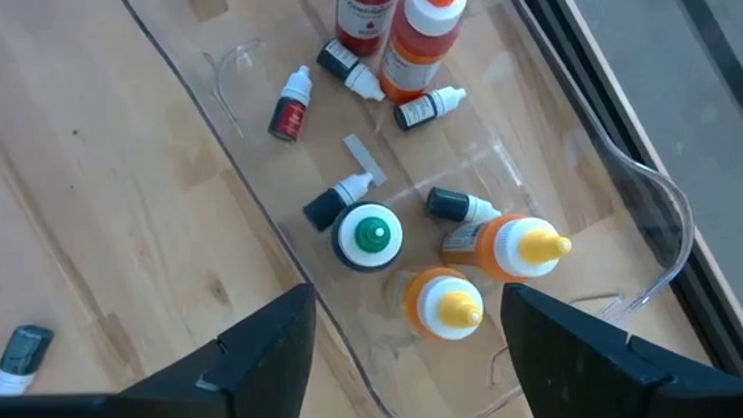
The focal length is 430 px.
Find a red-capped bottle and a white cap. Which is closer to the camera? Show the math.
Red-capped bottle: at (416, 67), depth ~ 23.7 cm
White cap: at (296, 89), depth ~ 26.6 cm
Depths: 23.7 < 26.6
Closer to the camera: red-capped bottle
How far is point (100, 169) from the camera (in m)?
0.264
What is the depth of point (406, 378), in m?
0.281
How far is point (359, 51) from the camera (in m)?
0.280
